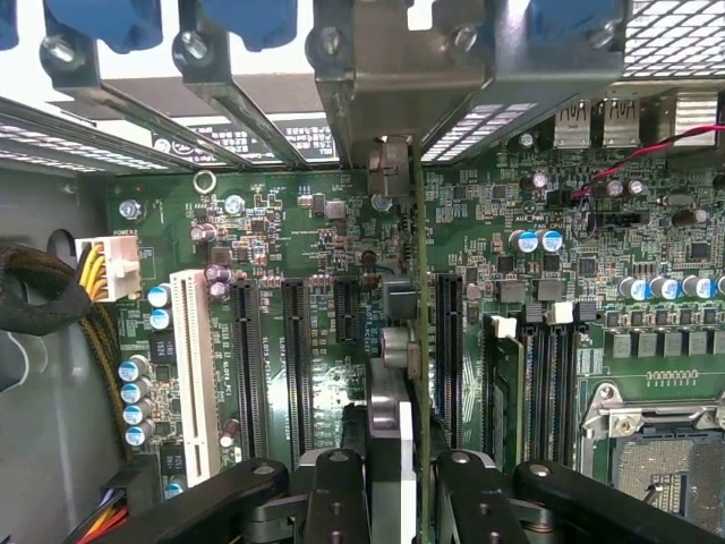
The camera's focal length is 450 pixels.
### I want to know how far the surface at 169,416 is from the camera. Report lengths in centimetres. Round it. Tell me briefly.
Close to 19 centimeters.

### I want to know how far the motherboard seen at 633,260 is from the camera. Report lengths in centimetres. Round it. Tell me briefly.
Close to 18 centimeters.

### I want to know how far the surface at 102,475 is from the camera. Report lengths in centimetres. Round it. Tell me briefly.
Close to 18 centimeters.

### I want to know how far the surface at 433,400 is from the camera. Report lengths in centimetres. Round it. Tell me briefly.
Close to 18 centimeters.

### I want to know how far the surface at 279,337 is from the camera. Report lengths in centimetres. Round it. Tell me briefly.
Close to 18 centimeters.

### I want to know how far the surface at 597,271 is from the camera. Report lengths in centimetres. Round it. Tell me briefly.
Close to 18 centimeters.

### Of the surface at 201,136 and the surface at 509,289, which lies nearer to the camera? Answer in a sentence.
It's the surface at 201,136.

